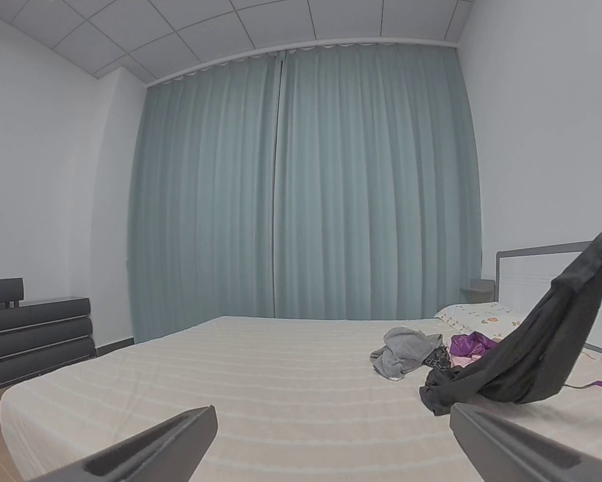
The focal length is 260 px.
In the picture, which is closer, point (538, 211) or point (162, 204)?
point (538, 211)

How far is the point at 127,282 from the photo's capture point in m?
2.410

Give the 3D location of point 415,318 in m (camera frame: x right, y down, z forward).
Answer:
(0.886, 0.583, 1.788)

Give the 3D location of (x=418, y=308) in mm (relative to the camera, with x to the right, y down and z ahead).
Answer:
(913, 508, 1794)

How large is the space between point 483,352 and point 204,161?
2.491m

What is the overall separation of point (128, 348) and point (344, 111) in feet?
7.334

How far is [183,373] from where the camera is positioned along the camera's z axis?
72.2 centimetres

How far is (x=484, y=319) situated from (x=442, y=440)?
83.1 cm

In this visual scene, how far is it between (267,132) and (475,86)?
5.927 ft

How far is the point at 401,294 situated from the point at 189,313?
6.129 ft

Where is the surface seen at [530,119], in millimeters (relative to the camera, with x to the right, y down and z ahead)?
(1250, -763, 1058)

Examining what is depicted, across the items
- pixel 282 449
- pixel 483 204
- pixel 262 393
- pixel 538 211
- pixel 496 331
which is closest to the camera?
pixel 282 449

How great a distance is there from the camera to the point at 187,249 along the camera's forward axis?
2.270 metres

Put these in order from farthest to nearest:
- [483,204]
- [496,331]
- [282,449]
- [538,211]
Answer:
[483,204] → [538,211] → [496,331] → [282,449]

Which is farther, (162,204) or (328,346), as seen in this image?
(162,204)

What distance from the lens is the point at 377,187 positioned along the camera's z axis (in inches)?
77.48

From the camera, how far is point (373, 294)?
1882mm

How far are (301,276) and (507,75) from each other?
6.829 feet

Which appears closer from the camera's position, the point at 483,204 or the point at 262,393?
the point at 262,393

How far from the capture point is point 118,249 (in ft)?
7.692

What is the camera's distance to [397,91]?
2024 mm

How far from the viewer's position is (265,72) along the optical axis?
2318 mm

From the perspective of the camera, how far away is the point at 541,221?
3.295ft
